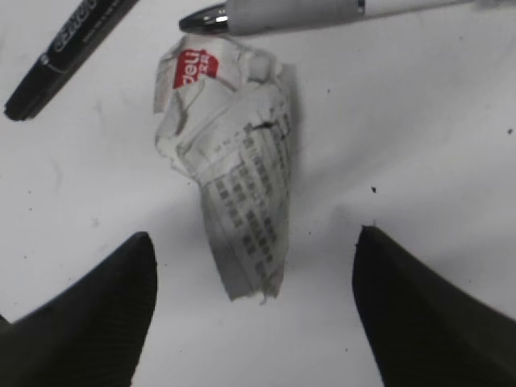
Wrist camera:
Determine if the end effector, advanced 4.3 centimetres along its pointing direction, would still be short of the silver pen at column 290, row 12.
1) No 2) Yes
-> 1) No
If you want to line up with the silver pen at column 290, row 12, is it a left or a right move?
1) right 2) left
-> 1) right
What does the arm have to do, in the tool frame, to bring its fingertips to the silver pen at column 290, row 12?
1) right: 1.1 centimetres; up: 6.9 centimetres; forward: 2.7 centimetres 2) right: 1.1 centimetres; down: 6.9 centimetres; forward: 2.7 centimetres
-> 1) right: 1.1 centimetres; up: 6.9 centimetres; forward: 2.7 centimetres
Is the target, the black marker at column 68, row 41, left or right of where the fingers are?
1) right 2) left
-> 2) left
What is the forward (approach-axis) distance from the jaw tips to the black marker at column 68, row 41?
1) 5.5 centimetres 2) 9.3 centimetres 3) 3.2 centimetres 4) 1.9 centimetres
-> 3) 3.2 centimetres
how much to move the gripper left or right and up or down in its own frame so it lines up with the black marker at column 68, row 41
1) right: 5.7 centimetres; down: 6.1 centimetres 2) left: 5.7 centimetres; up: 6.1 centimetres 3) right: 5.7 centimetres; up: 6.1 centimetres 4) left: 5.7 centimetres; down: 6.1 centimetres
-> 2) left: 5.7 centimetres; up: 6.1 centimetres
